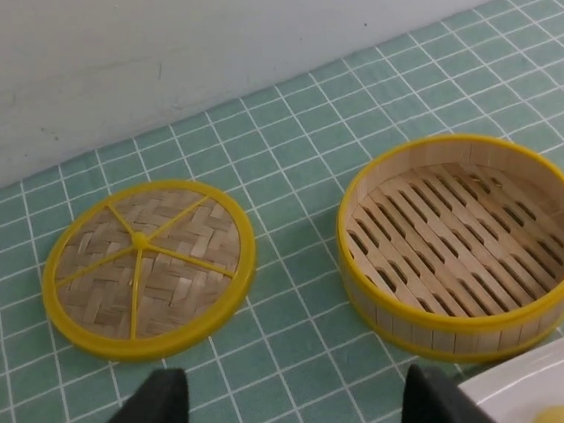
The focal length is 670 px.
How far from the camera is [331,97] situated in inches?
34.06

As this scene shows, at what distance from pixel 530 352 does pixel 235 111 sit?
473mm

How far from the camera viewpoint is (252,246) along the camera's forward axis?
71.0 cm

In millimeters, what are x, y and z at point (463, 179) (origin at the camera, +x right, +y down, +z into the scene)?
(189, -33, 711)

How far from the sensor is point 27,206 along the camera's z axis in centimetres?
82.1

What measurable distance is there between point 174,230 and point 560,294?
381mm

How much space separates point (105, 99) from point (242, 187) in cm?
20.6

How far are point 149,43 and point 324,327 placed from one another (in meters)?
0.394

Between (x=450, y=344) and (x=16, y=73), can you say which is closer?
(x=450, y=344)

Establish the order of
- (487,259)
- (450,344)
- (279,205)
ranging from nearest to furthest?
(450,344), (487,259), (279,205)

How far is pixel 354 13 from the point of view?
87.3cm

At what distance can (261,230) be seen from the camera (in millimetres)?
742

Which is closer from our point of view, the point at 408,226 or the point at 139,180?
the point at 408,226

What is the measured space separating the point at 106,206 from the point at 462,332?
16.48 inches

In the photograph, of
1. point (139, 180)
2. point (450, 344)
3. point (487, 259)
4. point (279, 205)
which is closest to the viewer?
point (450, 344)

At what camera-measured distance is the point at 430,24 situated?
36.64 inches

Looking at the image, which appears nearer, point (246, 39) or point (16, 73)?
point (16, 73)

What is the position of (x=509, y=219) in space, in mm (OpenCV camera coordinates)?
(223, 8, 671)

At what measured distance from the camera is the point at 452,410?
9.8 centimetres

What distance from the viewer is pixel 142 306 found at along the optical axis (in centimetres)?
66.6

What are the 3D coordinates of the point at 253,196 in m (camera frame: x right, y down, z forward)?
(-0.033, -0.017, 0.775)

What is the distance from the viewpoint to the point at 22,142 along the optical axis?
0.826 meters

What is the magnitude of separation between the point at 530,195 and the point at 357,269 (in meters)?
0.200
